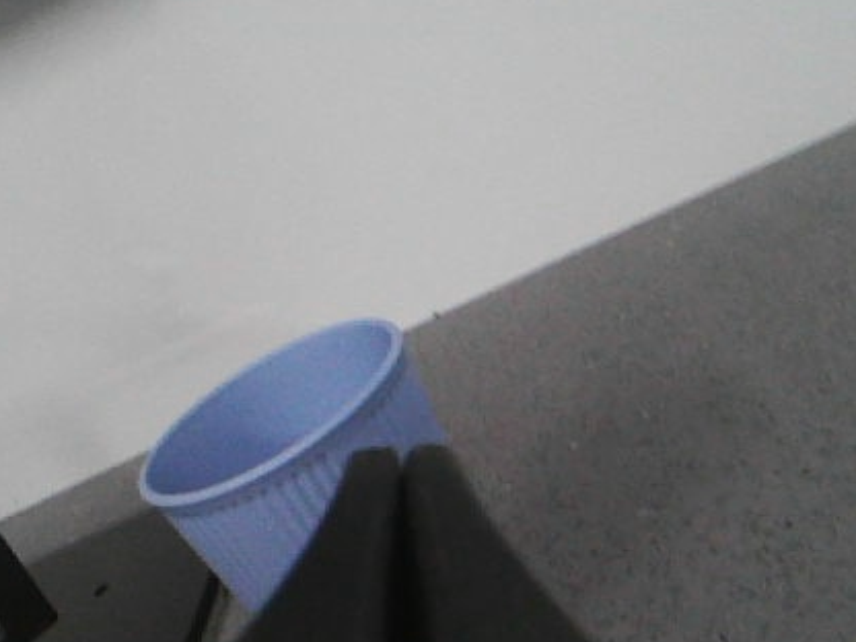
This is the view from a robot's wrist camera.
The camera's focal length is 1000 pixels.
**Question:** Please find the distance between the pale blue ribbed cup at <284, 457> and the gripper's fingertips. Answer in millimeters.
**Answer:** Around 135 millimeters.

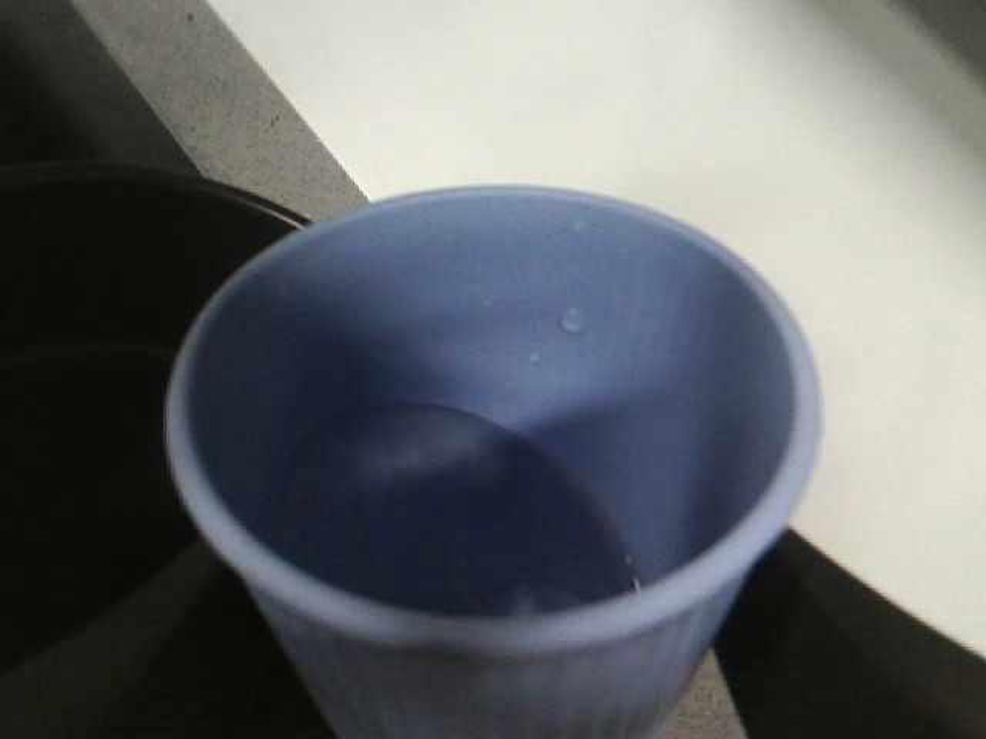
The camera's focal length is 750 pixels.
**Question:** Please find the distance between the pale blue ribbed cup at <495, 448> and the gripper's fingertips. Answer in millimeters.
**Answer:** Around 31 millimeters.

